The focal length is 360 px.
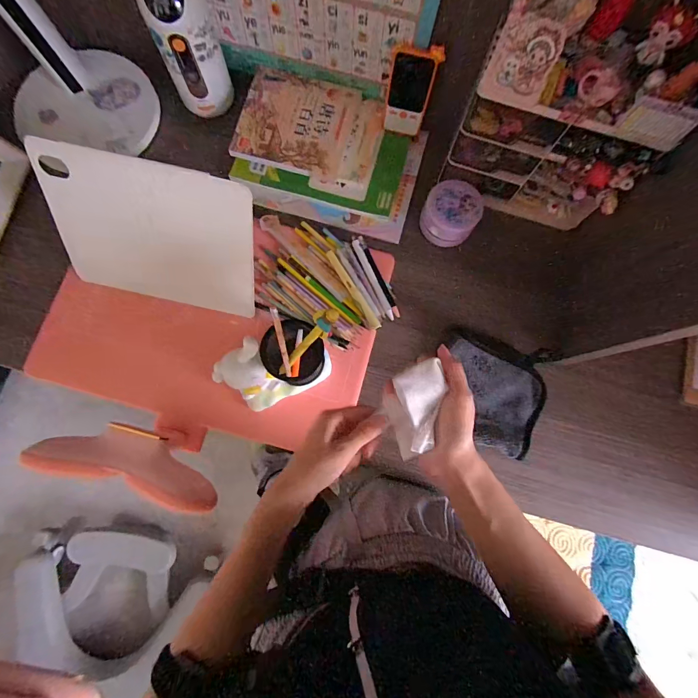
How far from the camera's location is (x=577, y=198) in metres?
0.489

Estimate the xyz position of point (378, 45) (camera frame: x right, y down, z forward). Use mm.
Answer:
(40, -414, 486)

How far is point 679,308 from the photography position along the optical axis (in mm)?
449

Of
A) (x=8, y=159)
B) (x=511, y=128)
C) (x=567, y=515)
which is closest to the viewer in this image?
(x=511, y=128)

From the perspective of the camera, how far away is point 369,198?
563 millimetres

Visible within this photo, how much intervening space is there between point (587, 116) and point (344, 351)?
0.404m

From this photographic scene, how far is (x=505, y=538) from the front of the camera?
0.967ft

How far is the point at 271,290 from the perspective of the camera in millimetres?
539

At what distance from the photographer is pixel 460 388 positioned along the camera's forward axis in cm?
31.3

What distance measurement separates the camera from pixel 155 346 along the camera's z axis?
56.4 cm

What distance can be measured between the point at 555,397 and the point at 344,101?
21.84 inches

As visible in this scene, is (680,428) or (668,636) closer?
(680,428)

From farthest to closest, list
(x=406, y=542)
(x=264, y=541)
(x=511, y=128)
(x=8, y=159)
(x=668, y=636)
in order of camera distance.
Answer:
(x=668, y=636)
(x=8, y=159)
(x=511, y=128)
(x=406, y=542)
(x=264, y=541)

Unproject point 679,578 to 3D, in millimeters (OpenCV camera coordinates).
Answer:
(702, 487, 756)

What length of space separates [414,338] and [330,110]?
0.375 metres

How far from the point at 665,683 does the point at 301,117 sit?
123.9cm

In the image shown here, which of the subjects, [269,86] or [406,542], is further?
[269,86]

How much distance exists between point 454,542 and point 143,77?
0.817m

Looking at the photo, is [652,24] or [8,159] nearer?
[652,24]

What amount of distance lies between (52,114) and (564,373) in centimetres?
89.7

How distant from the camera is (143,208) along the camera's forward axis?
0.444m

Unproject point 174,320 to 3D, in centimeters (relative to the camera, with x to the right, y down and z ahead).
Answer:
(-26.8, -4.3, 54.8)

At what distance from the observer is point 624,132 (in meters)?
0.406
